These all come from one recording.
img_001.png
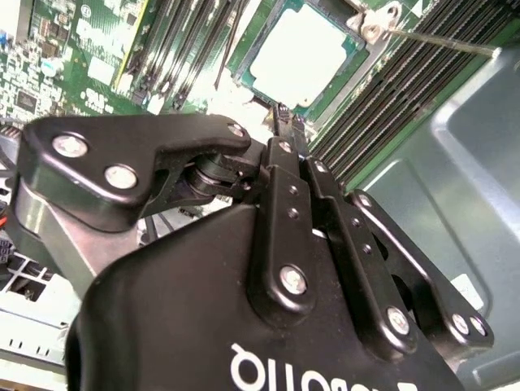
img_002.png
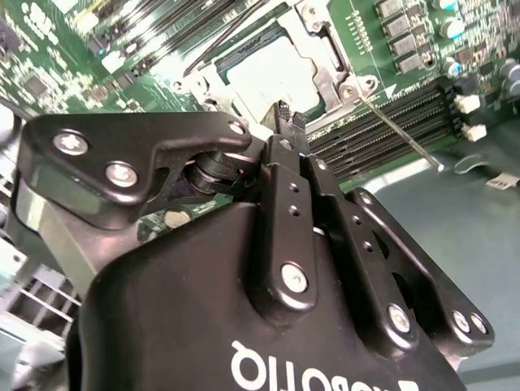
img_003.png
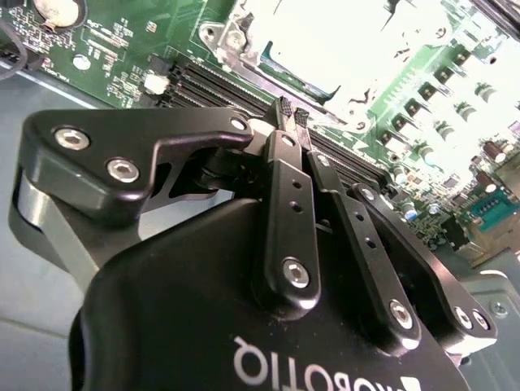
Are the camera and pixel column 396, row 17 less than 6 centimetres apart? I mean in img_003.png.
No
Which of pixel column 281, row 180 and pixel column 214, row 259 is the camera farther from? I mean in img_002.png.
Pixel column 281, row 180
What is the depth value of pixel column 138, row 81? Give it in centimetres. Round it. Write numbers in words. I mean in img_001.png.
Eighteen centimetres
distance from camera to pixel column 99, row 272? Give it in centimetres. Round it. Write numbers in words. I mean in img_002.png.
Six centimetres
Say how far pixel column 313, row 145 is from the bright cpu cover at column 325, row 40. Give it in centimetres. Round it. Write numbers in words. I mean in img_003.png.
Six centimetres
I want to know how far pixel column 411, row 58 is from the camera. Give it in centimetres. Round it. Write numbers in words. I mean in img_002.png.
Seventeen centimetres
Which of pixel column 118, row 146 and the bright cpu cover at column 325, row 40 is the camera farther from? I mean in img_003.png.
The bright cpu cover at column 325, row 40
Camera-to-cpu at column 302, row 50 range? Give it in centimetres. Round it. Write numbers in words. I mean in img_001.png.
Seventeen centimetres
